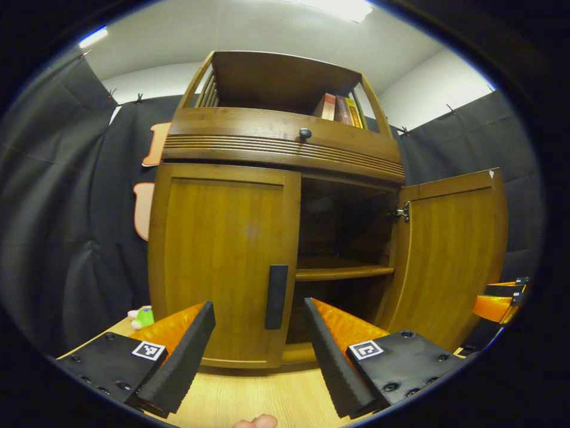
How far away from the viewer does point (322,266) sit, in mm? It's about 472 mm away.
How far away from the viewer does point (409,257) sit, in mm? It's about 360 mm away.
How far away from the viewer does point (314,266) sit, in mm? It's about 463 mm away.
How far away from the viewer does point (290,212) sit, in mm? It's about 351 mm away.
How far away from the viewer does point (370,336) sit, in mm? It's about 81 mm away.
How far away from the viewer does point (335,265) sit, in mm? It's about 480 mm away.
